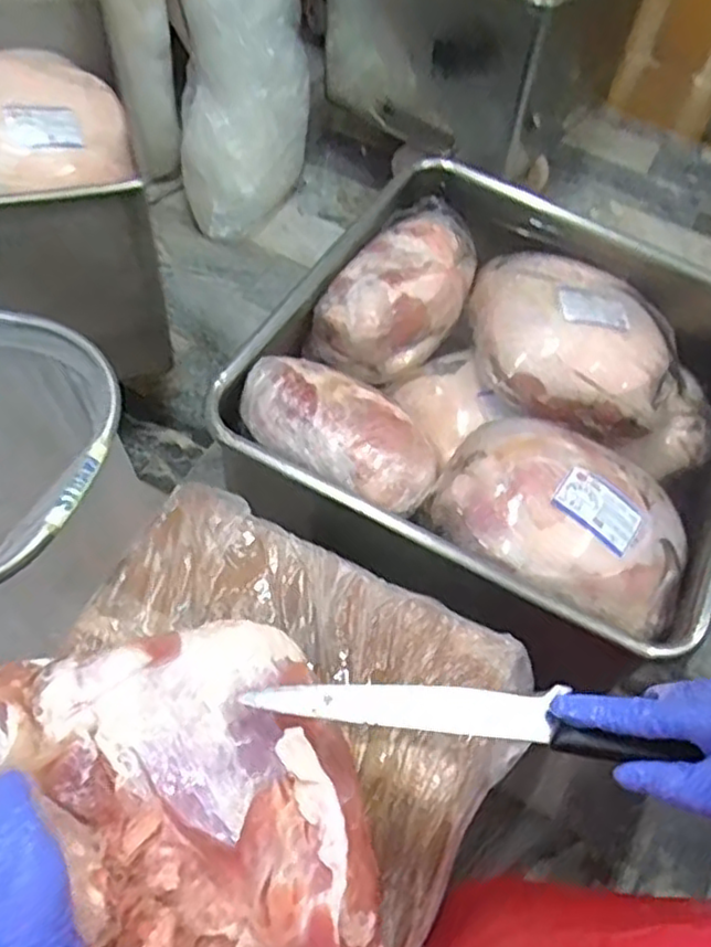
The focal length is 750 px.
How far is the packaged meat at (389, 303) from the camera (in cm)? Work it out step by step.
Edge pixels: (462, 219), (336, 370)
Actual size ~ 30.5 cm
Apparent size = sqrt((462 - 336)**2 + (370 - 219)**2) = 197 px
Depth = focal length * actual size / apparent size = 750 * 30.5 / 197 = 116.1 cm
